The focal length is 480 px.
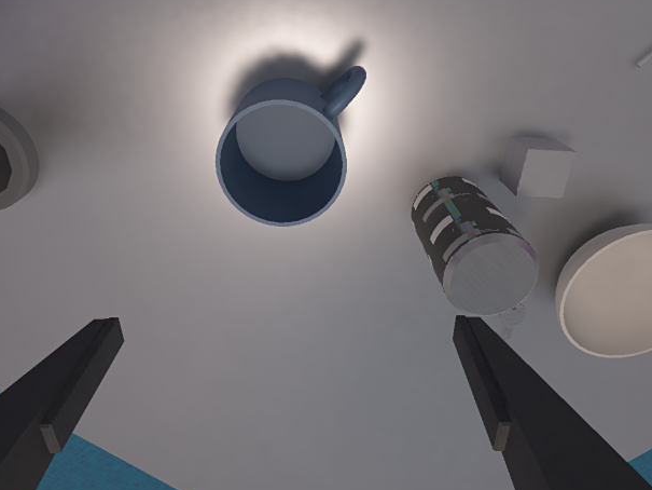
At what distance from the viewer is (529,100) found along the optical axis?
1.301 ft

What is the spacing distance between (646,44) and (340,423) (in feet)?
1.527

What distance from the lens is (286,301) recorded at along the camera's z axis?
1.566 ft

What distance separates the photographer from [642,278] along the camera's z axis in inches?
18.65

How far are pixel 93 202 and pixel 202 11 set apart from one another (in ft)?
0.613

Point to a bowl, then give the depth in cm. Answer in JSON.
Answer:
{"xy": [618, 293], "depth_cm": 48.2}

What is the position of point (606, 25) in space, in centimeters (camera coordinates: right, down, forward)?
(21.5, -16.8, 37.3)

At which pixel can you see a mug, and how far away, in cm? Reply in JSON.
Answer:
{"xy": [287, 149], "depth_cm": 40.3}

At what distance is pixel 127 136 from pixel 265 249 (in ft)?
0.496

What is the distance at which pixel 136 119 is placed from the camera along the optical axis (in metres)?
0.391

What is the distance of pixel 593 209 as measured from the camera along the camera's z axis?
44.4cm

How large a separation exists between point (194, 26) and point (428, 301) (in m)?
0.321

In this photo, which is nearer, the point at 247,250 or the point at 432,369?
the point at 247,250

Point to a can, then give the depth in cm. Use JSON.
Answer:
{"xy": [473, 247], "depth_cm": 31.9}

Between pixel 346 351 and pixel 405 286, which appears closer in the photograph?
pixel 405 286

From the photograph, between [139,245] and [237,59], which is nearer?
[237,59]

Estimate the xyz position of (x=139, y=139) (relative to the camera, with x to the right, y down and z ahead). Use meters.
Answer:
(-0.153, -0.086, 0.399)

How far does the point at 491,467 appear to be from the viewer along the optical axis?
0.602 meters

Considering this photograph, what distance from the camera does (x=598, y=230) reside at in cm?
45.4

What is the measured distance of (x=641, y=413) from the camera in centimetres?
56.8
